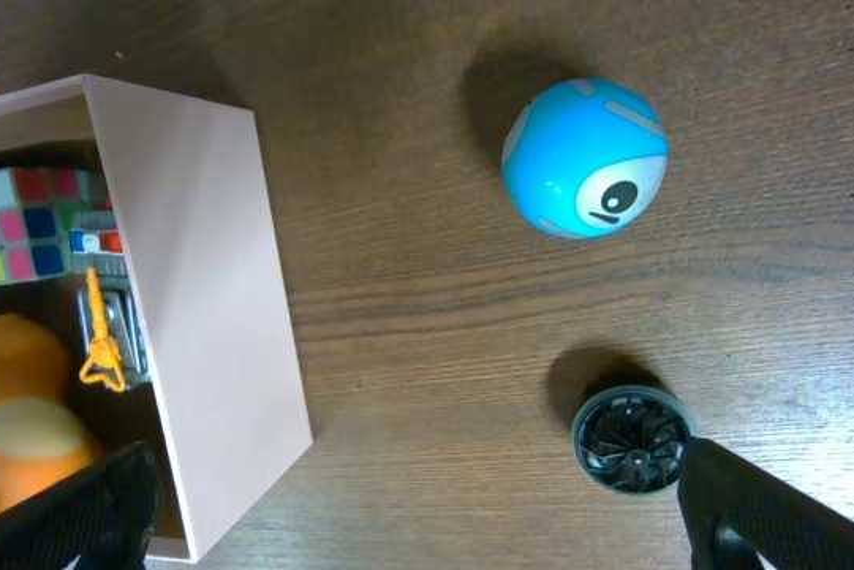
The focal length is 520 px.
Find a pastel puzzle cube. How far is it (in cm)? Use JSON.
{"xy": [10, 208], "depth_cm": 25.1}
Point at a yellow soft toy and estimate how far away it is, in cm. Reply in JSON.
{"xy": [3, 442], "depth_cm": 22.0}
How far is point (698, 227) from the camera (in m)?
0.220
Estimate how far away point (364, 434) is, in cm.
28.7
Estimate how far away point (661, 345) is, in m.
0.234
